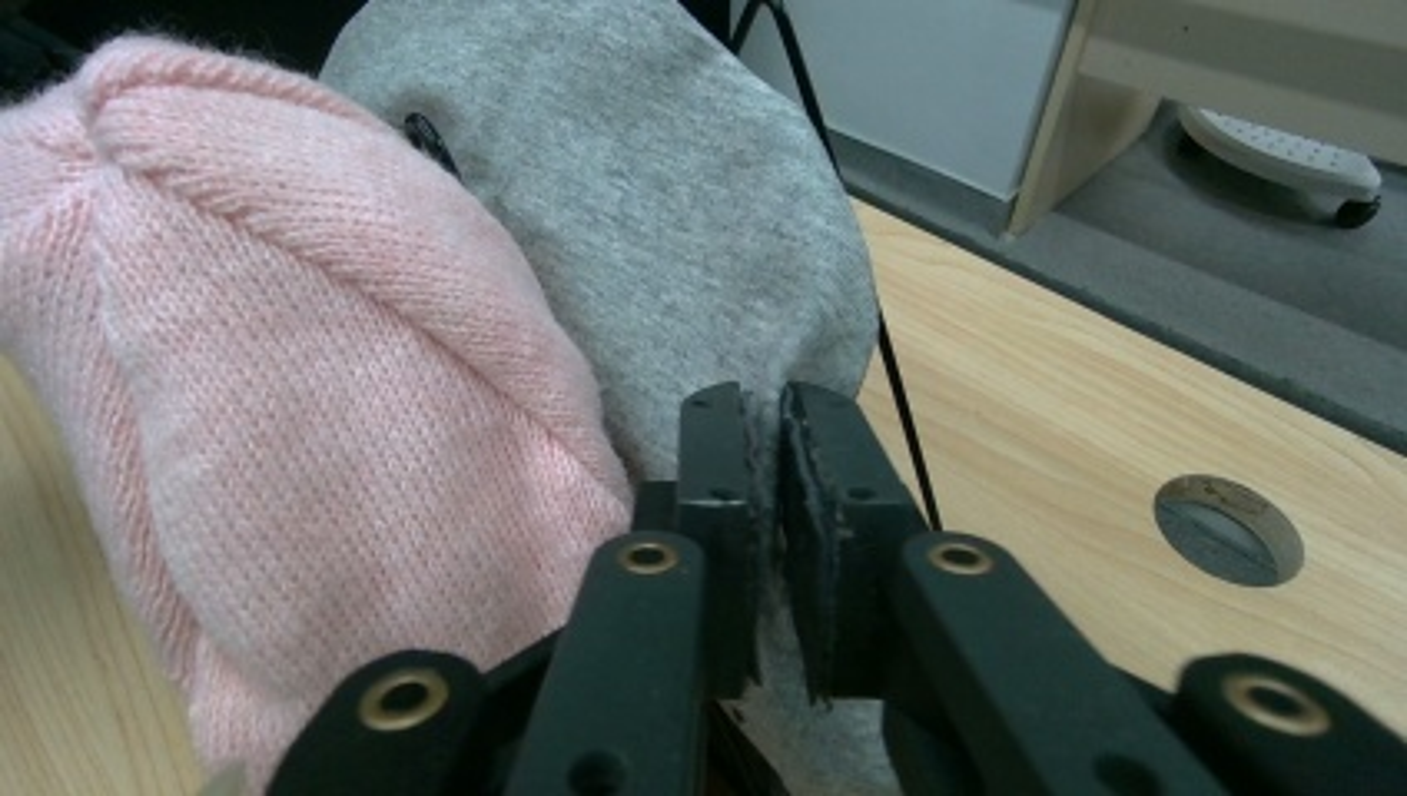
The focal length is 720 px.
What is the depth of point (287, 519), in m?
0.084
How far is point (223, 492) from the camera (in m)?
0.081
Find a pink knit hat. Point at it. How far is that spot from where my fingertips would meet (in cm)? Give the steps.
Where the fingertips would meet: at (758, 439), depth ≈ 11.2 cm
Pink knit hat: at (287, 339), depth ≈ 8.6 cm
Ahead = object depth - fingertip depth = 8.6 - 11.2 = -2.6 cm
Right of the fingertips ≈ -5.9 cm
Down from the fingertips ≈ -1.3 cm
Total distance = √(ahead² + right² + down²) = √((-2.6)² + (-5.9)² + (-1.3)²) = 6.6 cm
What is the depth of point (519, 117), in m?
0.122
